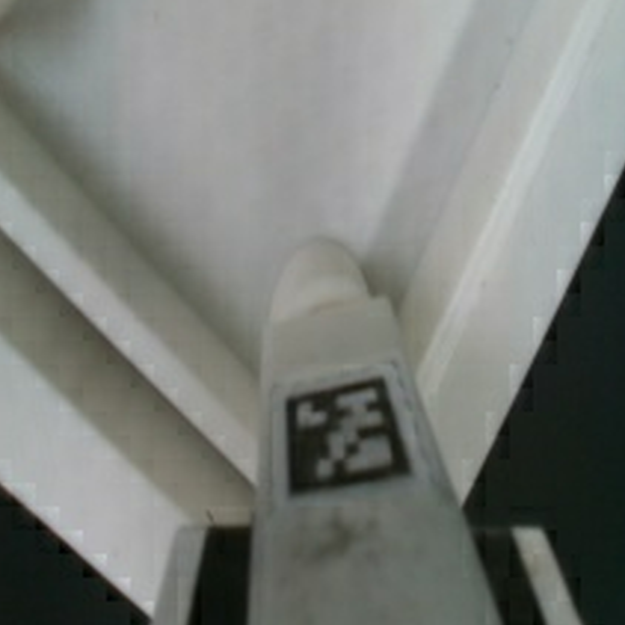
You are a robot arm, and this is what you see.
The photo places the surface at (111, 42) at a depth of 13cm.
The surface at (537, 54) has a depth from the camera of 13cm.
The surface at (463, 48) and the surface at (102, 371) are 12cm apart.
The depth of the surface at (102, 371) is 13cm.
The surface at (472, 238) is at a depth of 13cm.
